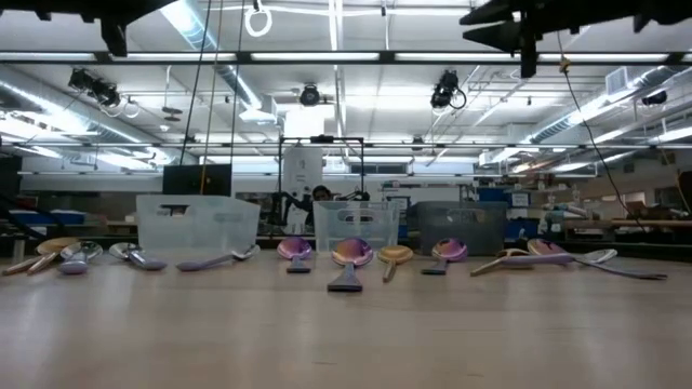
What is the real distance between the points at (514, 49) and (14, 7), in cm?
61.6
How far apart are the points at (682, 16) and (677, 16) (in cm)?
1.1
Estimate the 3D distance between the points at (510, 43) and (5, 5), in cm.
60.5
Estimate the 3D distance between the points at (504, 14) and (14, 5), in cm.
57.0
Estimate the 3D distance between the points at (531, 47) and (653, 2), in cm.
13.7
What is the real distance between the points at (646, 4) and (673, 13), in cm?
5.3
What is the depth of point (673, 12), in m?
0.420
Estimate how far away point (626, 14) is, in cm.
42.7
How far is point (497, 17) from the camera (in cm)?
46.5
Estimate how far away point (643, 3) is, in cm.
40.3
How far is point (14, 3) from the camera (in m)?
0.379
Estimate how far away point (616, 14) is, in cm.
42.7
